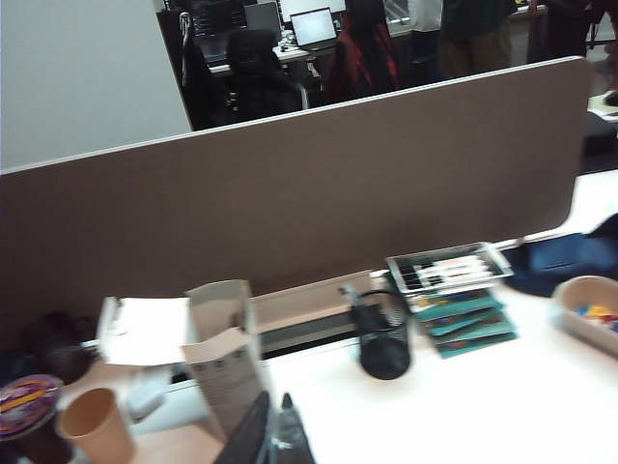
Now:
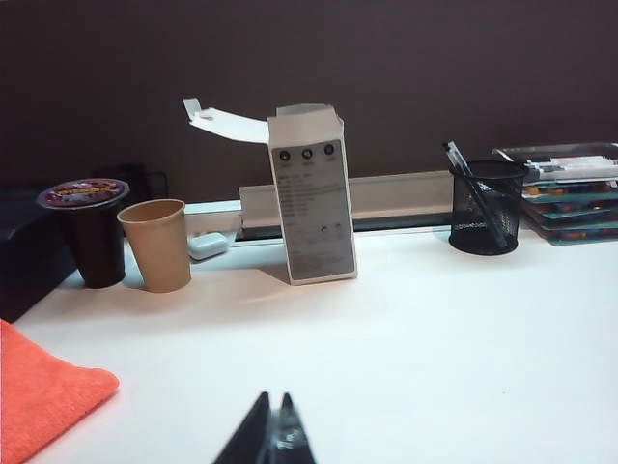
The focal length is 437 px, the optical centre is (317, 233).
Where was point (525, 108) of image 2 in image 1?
[412, 211]
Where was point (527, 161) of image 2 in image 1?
[417, 267]
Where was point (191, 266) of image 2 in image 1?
[134, 430]
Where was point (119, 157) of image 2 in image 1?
[43, 311]
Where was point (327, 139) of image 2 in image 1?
[235, 349]
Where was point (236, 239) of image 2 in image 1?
[171, 379]
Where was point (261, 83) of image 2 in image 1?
[170, 230]
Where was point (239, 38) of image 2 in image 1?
[141, 197]
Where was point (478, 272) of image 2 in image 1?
[380, 406]
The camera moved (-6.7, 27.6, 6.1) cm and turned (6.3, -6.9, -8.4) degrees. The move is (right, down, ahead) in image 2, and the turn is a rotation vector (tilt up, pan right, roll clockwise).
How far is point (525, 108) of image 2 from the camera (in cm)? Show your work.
Match in image 1: (412, 211)
Lens distortion: small
Corrected for the turn = (412, 211) rotated by (-6.3, 6.9, 8.4) degrees = (468, 278)
Shift in y = 278 − 108 = 170 px
Pixels from centre = 278 − 233 = 45 px
Depth = (focal length × move down − pixels from centre × move ahead) ÷ shift = (437 × 27.6 − 45 × 6.1) ÷ 170 = (12061.2 − 274.5) ÷ 170 = 11786.7 ÷ 170 = 69.3 cm
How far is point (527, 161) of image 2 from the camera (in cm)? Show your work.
Match in image 1: (417, 267)
Lens distortion: small
Corrected for the turn = (417, 267) rotated by (-6.3, 6.9, 8.4) degrees = (466, 337)
Shift in y = 337 − 161 = 176 px
Pixels from centre = 337 − 233 = 104 px
Depth = (focal length × move down − pixels from centre × move ahead) ÷ shift = (437 × 27.6 − 104 × 6.1) ÷ 176 = (12061.2 − 634.4) ÷ 176 = 11426.8 ÷ 176 = 64.9 cm
